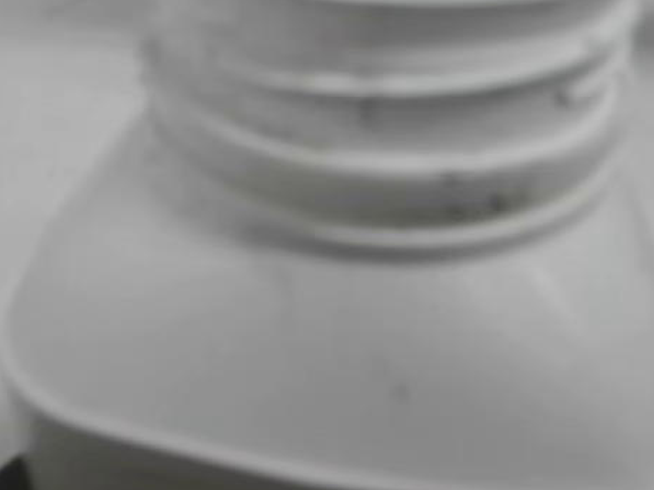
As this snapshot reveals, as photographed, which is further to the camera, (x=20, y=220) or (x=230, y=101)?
(x=230, y=101)

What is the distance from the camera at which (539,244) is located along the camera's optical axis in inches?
8.29

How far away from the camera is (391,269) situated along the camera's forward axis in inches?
7.73

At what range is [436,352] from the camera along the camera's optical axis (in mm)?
171

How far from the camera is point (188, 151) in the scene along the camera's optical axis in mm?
241

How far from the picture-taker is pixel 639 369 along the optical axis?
174 mm

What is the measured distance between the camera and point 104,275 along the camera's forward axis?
0.615ft

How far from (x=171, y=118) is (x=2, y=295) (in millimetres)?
95

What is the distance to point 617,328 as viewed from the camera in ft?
0.607

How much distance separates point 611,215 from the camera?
22.4cm

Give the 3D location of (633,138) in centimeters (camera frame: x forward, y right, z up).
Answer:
(26.2, 11.4, 4.0)

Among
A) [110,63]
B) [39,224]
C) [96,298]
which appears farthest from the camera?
[110,63]

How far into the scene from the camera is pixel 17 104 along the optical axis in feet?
0.851

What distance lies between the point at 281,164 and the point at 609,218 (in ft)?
0.350

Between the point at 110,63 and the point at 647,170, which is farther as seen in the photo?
the point at 110,63

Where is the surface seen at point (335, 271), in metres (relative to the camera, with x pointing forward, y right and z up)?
(0.194, 0.002, -0.007)

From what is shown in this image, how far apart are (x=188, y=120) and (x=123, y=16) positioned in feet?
0.356

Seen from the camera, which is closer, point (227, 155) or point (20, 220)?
point (20, 220)

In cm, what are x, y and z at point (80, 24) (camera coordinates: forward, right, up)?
(31.6, -11.4, 10.1)

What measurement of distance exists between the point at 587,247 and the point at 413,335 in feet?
0.228

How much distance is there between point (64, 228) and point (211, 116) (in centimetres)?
7.3

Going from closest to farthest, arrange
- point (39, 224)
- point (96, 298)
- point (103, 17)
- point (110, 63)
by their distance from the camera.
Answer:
point (96, 298) < point (39, 224) < point (110, 63) < point (103, 17)

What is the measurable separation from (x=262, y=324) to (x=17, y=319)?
0.202ft
